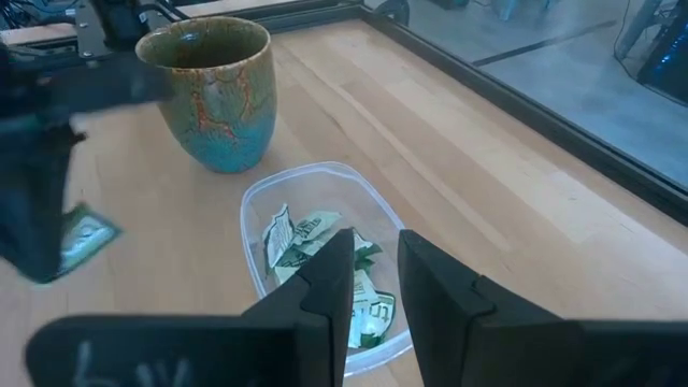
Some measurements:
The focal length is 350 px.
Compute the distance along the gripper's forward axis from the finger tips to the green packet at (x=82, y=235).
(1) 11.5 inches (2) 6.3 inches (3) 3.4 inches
3
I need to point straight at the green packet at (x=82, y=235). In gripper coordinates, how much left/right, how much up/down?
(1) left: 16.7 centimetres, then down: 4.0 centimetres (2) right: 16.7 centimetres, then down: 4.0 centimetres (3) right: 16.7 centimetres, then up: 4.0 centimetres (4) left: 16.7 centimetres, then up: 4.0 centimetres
1
